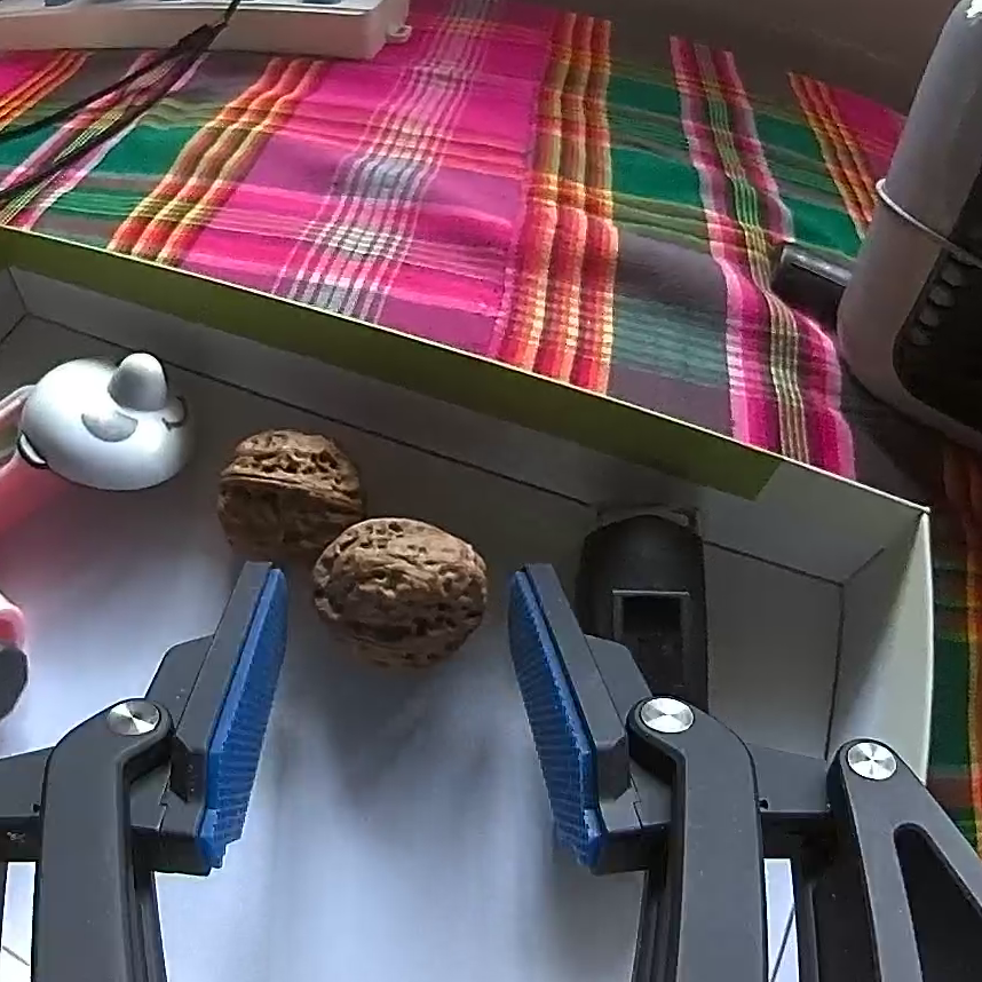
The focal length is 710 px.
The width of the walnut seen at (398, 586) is 2.9 cm.
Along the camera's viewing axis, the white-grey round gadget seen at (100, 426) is 13.6 cm out.
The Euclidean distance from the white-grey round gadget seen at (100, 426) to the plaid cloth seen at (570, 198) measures 17.5 cm.
